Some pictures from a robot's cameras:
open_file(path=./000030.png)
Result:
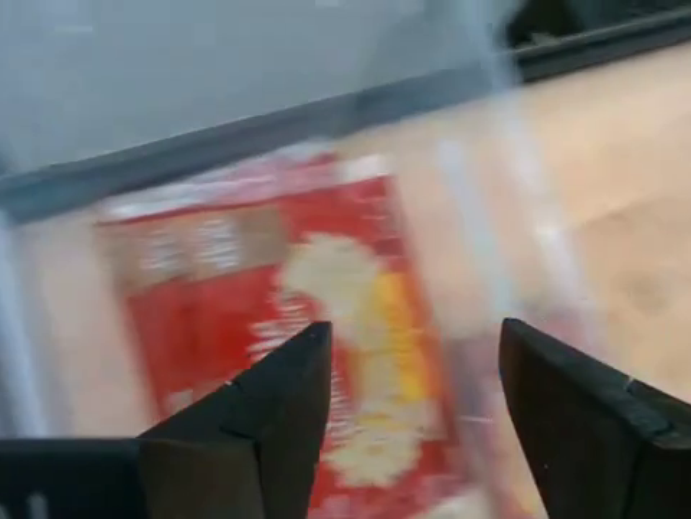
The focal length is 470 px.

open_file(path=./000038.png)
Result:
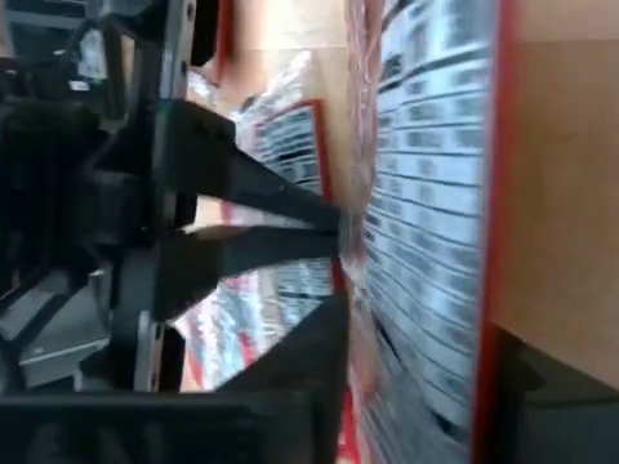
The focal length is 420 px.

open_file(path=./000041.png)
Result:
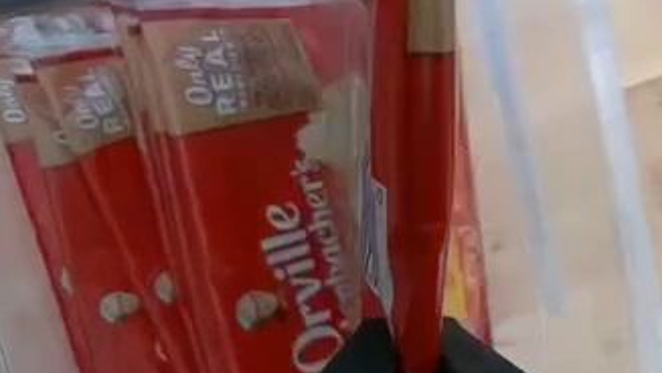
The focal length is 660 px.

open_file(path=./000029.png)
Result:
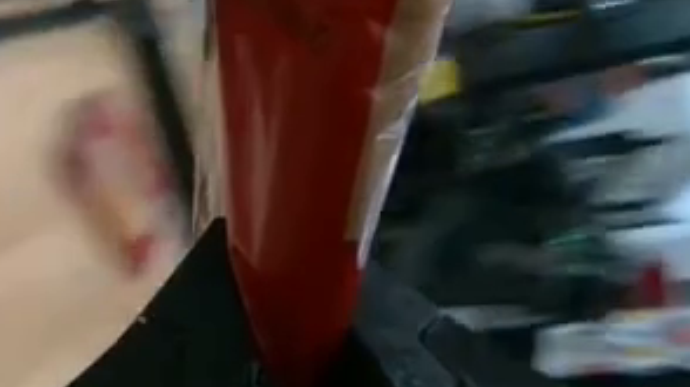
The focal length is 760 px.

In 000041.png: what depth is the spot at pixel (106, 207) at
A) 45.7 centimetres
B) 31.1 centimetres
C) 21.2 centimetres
C) 21.2 centimetres
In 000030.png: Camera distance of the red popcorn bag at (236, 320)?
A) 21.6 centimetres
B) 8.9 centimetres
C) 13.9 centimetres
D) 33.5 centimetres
A) 21.6 centimetres
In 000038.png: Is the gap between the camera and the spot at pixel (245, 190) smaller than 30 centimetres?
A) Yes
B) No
A) Yes
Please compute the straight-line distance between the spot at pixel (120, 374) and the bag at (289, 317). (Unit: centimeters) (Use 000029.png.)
2.1 centimetres
